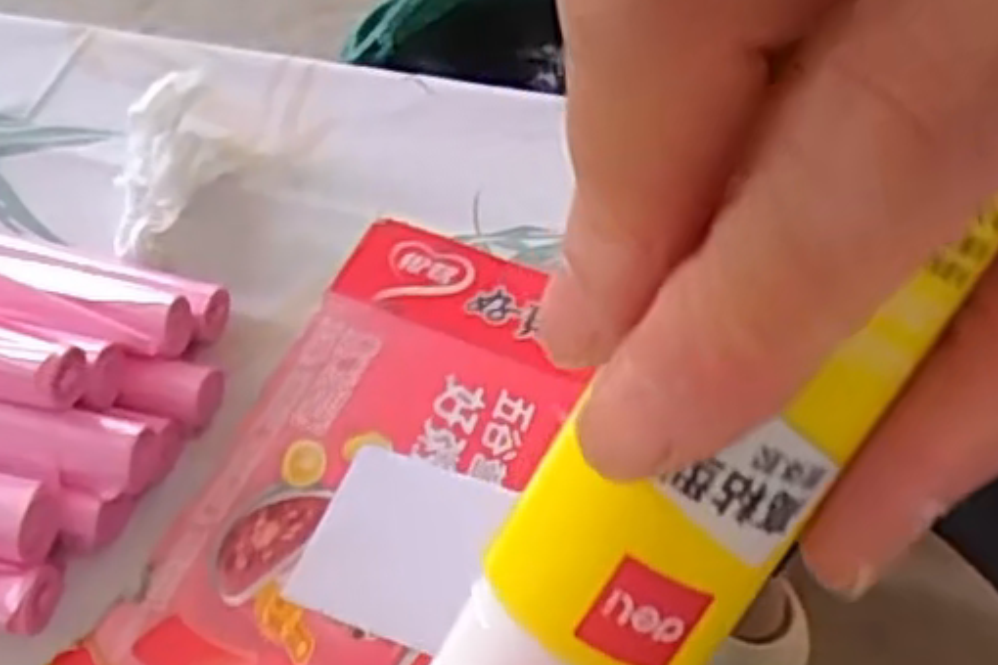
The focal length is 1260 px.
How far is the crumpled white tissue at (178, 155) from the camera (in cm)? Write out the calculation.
Opposite edges: (229, 129), (114, 253)
Physical span ≈ 8.4 cm
Span in the image = √((229 − 114)² + (253 − 129)²) = 169 px
Distance from the camera = focal length × physical span ÷ span in the image = 1260 × 8.4 ÷ 169 = 62.6 cm
